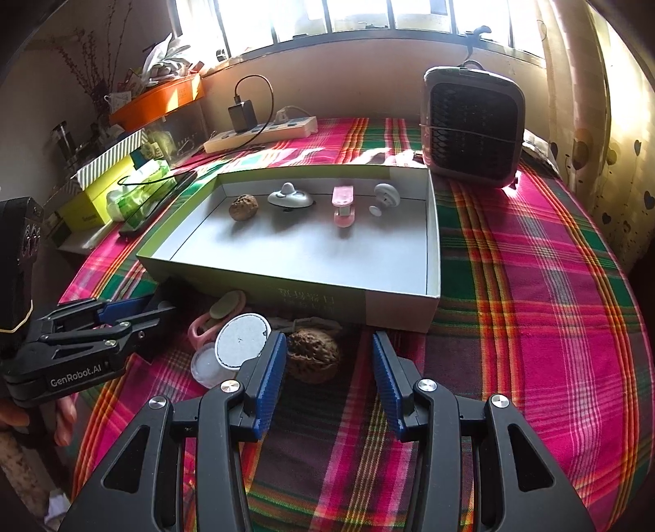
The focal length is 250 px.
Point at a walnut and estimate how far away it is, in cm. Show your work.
Pixel: (244, 207)
Endpoints: (230, 216), (256, 199)
Apparent size = √((256 - 230)² + (216 - 199)²) = 31 px
Real size ≈ 3.0 cm
Depth = focal length · real size / apparent size = 250 · 3.0 / 31 = 24.2 cm
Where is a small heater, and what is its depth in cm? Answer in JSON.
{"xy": [471, 111], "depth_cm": 17.9}
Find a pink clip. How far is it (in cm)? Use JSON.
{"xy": [342, 196], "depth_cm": 20.4}
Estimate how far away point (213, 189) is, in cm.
26.8
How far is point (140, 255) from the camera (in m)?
0.18
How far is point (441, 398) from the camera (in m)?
0.07
